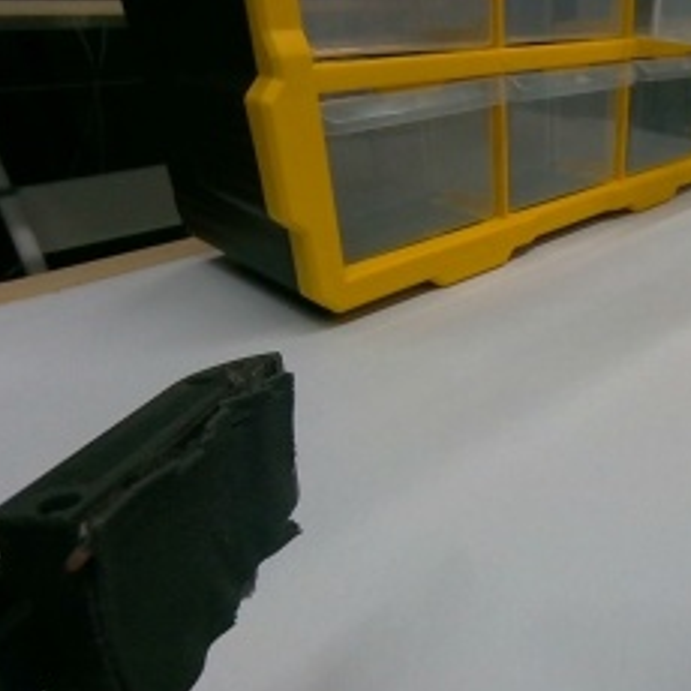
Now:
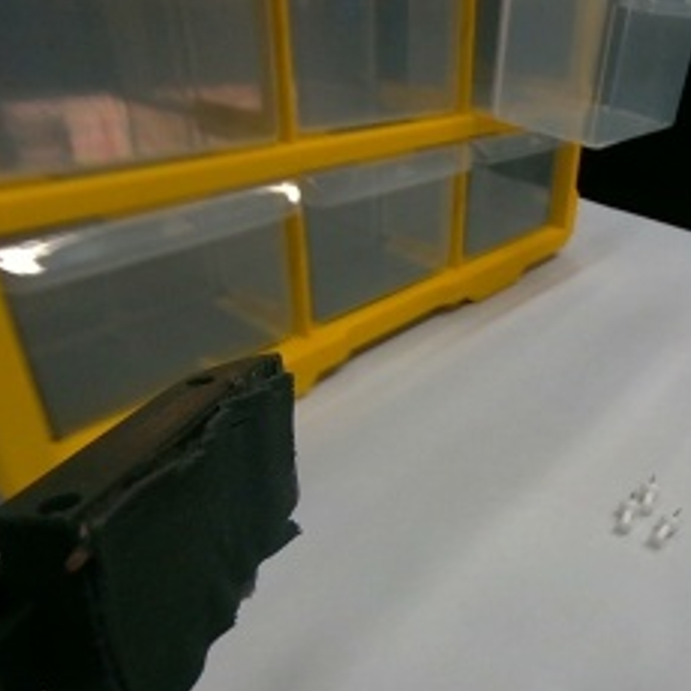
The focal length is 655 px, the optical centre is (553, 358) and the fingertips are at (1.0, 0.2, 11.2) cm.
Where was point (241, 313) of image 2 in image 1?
[451, 206]
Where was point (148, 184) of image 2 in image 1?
[412, 68]
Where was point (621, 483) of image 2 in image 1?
out of view
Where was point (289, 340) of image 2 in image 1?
[491, 219]
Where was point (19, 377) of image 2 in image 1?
[329, 202]
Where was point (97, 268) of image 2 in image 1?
[379, 125]
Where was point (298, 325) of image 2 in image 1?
[499, 206]
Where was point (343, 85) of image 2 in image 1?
[532, 12]
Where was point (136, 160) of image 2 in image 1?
[403, 51]
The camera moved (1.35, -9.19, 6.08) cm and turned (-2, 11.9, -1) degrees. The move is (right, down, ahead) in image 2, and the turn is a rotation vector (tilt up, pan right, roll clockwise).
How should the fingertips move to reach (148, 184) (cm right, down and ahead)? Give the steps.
Same point in image 1: (412, 68)
Lens distortion: small
Corrected for the turn = (412, 68) rotated by (2, -11.9, 1) degrees = (263, 15)
Parallax in y = 15 − 184 = -169 px
Pixels from centre = 15 − 358 = -343 px
Depth = (focal length × move down − pixels from centre × move ahead) ÷ parallax = (655 × (-9.19) − (-343) × 6.08) ÷ (-169) = (-6019.45 − (-2085.44)) ÷ (-169) = -3934.01 ÷ (-169) = 23.3 cm
Right of the camera ≈ -14.6 cm
Down from the camera ≈ -6.3 cm
Offset = (right, down, depth) − fingertips = (-14.6, -6.3, 23.3) − (1.0, 0.2, 11.2) = (-15.6, -6.5, 12.1) cm
Would the fingertips close on that exact spot? no
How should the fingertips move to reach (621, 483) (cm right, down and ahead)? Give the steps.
Same point in image 1: out of view, so can't triangulate
Depth by eye ≈ 30.5 cm
Right of the camera = (x − centre x) × depth ÷ focal length = (621 − 553) × 30.5 ÷ 655 = 3.2 cm
Down from the camera = (y − centre y) × depth ÷ focal length = (483 − 358) × 30.5 ÷ 655 = 5.8 cm
Offset = (right, down, depth) − fingertips = (3.2, 5.8, 30.5) − (1.0, 0.2, 11.2) = (2.2, 5.6, 19.3) cm
Would the fingertips close on that exact spot? no
